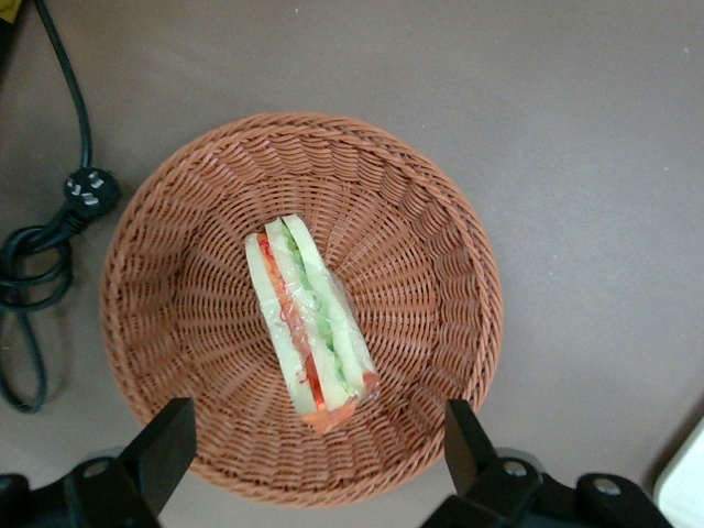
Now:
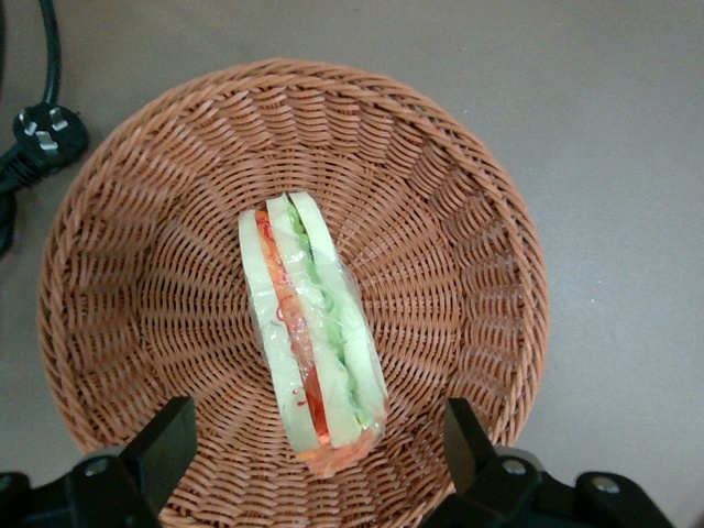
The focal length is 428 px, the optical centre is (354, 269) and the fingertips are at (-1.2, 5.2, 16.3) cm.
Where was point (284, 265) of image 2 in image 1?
[283, 277]
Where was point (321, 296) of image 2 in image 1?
[312, 299]
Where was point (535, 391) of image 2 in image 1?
[496, 354]
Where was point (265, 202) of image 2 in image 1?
[264, 226]
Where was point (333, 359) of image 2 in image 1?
[323, 347]
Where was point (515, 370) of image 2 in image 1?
[478, 339]
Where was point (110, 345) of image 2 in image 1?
[158, 352]
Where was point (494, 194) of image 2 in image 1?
[444, 201]
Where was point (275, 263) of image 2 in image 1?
[276, 276]
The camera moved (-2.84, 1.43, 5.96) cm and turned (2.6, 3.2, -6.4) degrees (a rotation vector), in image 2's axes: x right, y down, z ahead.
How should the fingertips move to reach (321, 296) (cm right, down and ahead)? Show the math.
Same point in image 1: (312, 299)
Lens distortion: small
Corrected for the turn = (312, 299) rotated by (-2.6, -3.2, 6.4) degrees = (283, 313)
Parallax in x = 283 - 321 = -38 px
Pixels from centre = 283 - 354 = -71 px
Depth = (focal length * move right - pixels from centre * move ahead) / parallax = (428 * (-2.84) - (-71) * 5.96) / (-38) = (-1215.52 - (-423.16)) / (-38) = -792.36 / (-38) = 20.9 cm
Right of the camera = (x - centre x) * depth / focal length = (321 - 354) * 20.9 / 428 = -1.6 cm
Down from the camera = (y - centre y) * depth / focal length = (296 - 269) * 20.9 / 428 = 1.3 cm
From the fingertips = (right, down, depth) - fingertips = (-1.6, 1.3, 20.9) - (-1.2, 5.2, 16.3) = (-0.4, -3.9, 4.6) cm
Between the fingers? no
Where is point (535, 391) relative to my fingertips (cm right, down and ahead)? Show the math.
Same point in image 1: (496, 354)
Lens distortion: small
Corrected for the turn = (496, 354) rotated by (-2.6, -3.2, 6.4) degrees = (460, 387)
Parallax in x = 460 - 535 = -75 px
Pixels from centre = 460 - 354 = 106 px
Depth = (focal length * move right - pixels from centre * move ahead) / parallax = (428 * (-2.84) - 106 * 5.96) / (-75) = (-1215.52 - 631.76) / (-75) = -1847.28 / (-75) = 24.6 cm
Right of the camera = (x - centre x) * depth / focal length = (535 - 354) * 24.6 / 428 = 10.4 cm
Down from the camera = (y - centre y) * depth / focal length = (391 - 269) * 24.6 / 428 = 7.0 cm
From the fingertips = (right, down, depth) - fingertips = (10.4, 7.0, 24.6) - (-1.2, 5.2, 16.3) = (11.6, 1.8, 8.3) cm
Between the fingers? no
